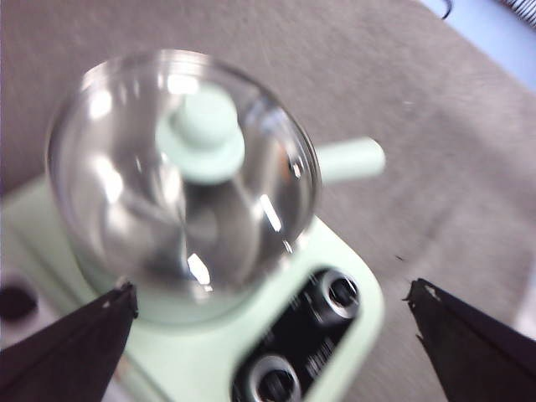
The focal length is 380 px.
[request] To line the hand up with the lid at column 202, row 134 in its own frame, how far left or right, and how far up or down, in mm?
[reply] It's 37 mm left and 35 mm up in the gripper's frame.
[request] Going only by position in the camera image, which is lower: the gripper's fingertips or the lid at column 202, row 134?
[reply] The gripper's fingertips are lower in the camera image.
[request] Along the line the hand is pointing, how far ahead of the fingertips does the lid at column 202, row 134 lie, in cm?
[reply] 8.7 cm from the fingertips.
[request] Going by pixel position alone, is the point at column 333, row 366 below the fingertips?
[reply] Yes.
